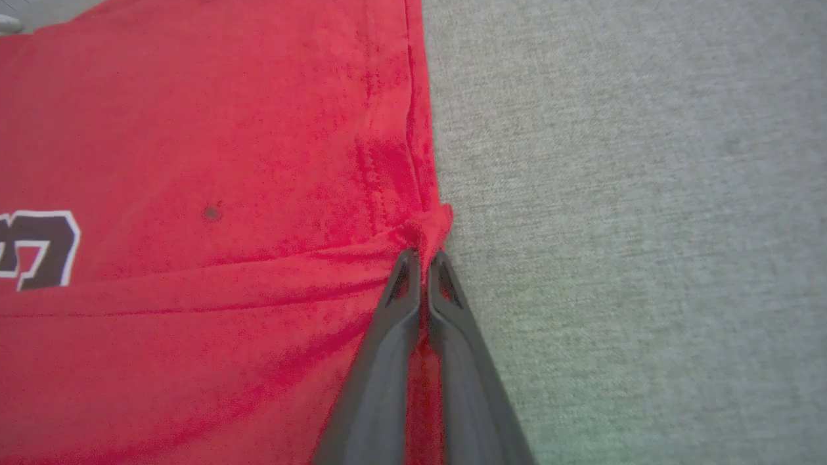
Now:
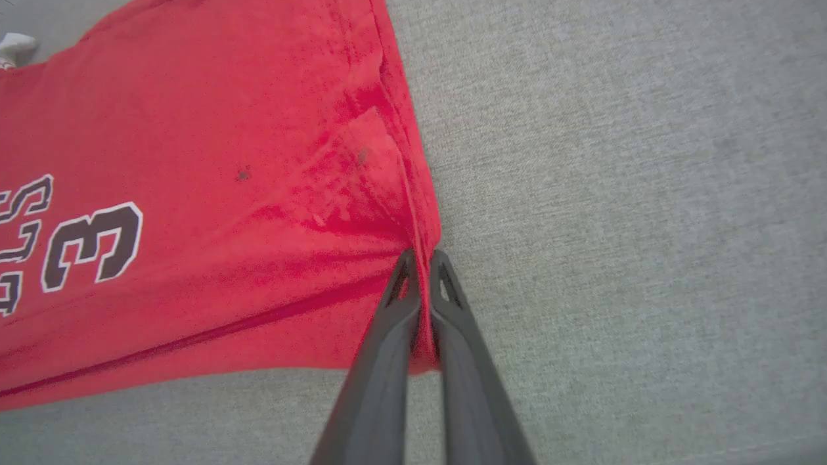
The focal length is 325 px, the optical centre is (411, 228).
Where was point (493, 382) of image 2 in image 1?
on the gripper
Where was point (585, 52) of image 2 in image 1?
[736, 312]
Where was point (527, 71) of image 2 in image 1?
[650, 329]
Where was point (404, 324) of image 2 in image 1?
on the gripper
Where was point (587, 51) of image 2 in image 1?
[739, 310]
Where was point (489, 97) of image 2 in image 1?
[591, 362]
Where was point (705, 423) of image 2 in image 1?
out of view
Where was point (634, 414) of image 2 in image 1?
out of view
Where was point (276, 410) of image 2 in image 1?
out of view
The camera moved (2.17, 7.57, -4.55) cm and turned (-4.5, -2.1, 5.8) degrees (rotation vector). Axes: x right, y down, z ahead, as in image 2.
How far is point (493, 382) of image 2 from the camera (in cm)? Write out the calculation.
In image 1: it moves with the camera, so can't triangulate
Depth ≈ 6.0 cm
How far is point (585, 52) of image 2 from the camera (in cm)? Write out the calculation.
In image 1: (736, 312)
Lens distortion: too large to triangulate
Depth ≈ 12.6 cm
